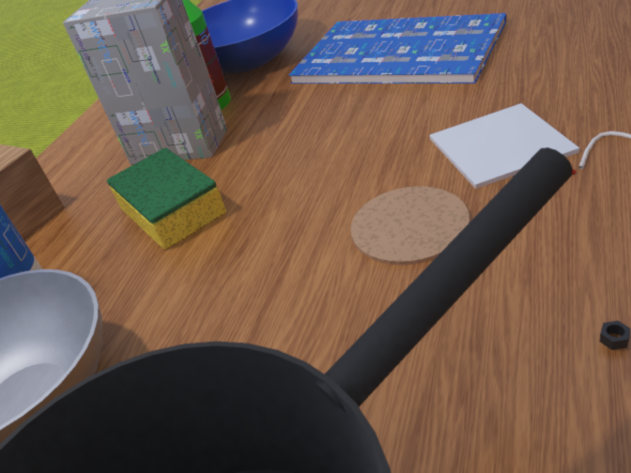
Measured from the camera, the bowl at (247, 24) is 940 mm away.
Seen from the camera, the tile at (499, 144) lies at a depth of 595 mm.
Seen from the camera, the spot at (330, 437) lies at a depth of 325 mm.
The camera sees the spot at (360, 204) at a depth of 579 mm.
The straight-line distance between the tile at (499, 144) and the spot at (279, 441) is 364 mm.
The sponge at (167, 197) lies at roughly 589 mm from the camera.
